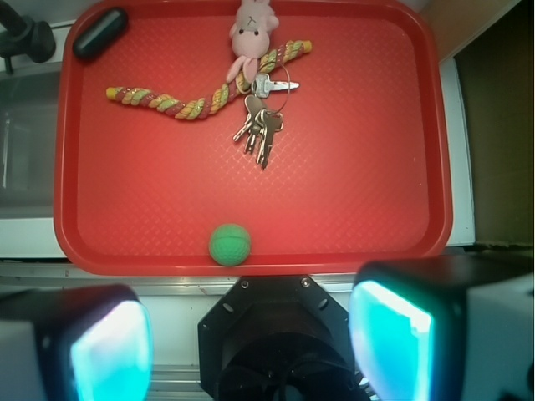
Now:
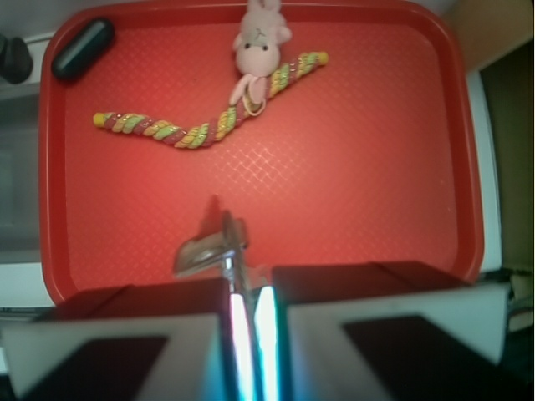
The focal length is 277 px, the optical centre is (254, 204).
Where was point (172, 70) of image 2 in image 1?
[176, 54]
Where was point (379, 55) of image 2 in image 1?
[359, 45]
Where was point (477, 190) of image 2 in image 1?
[447, 165]
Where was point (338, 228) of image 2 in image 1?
[316, 195]
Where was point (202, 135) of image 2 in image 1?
[199, 107]
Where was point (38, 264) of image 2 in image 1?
[48, 218]
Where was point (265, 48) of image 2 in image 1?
[256, 33]
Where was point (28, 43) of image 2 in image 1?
[52, 28]
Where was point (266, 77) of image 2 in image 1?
[257, 59]
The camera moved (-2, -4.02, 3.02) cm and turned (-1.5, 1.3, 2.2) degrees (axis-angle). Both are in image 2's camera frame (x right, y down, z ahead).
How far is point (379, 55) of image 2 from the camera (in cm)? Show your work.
Match in image 1: (359, 45)
Lens distortion: too large to triangulate
Depth by eye ≈ 25.5 cm
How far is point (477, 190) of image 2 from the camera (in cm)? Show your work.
Match in image 1: (447, 165)
Lens distortion: too large to triangulate
Depth by eye ≈ 24.2 cm
